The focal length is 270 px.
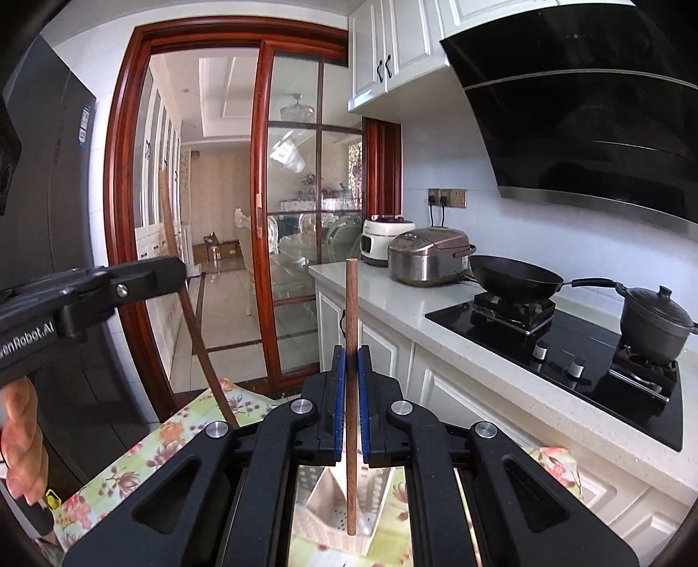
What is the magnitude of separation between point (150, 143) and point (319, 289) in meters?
1.683

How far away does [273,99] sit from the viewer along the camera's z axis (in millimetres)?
1145

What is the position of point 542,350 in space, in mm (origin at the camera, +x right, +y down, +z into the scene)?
(412, 135, 466)

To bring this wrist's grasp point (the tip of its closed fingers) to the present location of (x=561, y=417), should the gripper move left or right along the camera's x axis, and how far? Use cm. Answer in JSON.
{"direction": "right", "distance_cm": 37.0}

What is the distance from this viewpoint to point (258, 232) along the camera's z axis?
4.237 feet

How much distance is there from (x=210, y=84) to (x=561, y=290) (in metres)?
3.681

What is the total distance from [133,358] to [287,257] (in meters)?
1.043

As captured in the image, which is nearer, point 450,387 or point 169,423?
point 169,423

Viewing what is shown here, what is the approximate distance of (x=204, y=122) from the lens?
3.065 metres

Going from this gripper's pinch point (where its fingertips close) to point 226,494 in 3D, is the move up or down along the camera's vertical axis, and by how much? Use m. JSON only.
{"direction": "down", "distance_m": 0.020}

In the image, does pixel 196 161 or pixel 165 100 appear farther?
pixel 196 161

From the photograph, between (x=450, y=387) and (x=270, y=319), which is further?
(x=270, y=319)

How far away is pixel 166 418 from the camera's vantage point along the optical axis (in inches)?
47.82

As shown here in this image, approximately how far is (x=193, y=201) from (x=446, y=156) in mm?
5234

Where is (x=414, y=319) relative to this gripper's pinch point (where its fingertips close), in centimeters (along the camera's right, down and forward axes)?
(17.5, 5.1, 61.2)

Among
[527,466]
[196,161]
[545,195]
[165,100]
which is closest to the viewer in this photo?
[527,466]

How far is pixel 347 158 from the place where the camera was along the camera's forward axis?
1.469 meters

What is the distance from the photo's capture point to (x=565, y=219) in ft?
2.374

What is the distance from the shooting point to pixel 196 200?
15.422 ft

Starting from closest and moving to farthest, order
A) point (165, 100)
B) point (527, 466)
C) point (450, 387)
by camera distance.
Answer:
point (527, 466) → point (450, 387) → point (165, 100)

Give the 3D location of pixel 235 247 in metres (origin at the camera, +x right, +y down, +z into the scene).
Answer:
(-2.477, -0.872, 5.365)

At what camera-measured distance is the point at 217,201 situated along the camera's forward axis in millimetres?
4994

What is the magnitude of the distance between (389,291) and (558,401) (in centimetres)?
70.0

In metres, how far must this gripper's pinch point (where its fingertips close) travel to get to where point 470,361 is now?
0.487

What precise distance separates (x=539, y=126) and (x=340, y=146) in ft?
3.704

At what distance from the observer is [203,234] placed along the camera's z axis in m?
5.003

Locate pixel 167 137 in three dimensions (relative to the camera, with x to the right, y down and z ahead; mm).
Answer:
(-1816, -1486, 1883)
